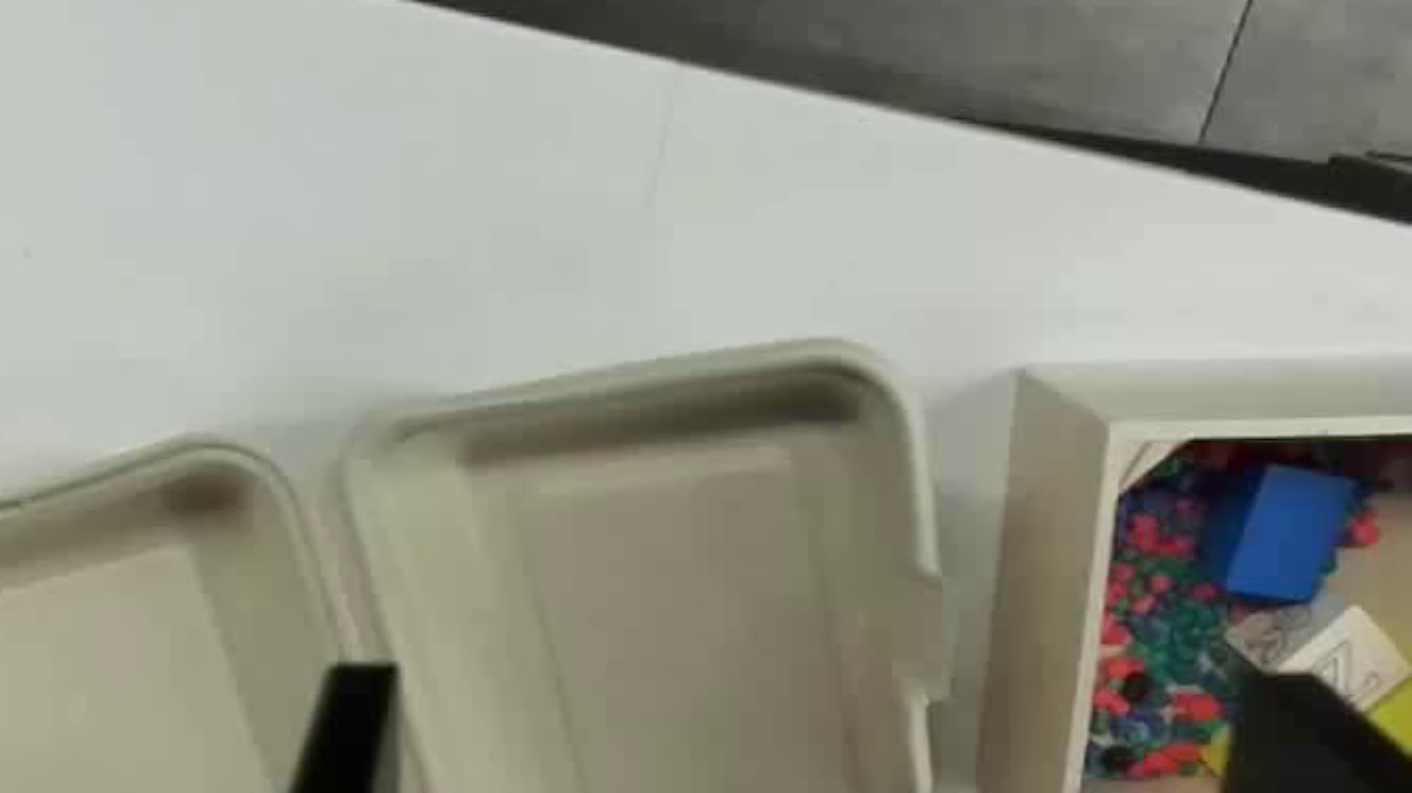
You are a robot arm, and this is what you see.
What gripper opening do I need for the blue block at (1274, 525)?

roughly 1.3 inches

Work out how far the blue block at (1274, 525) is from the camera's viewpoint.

roughly 16.3 inches

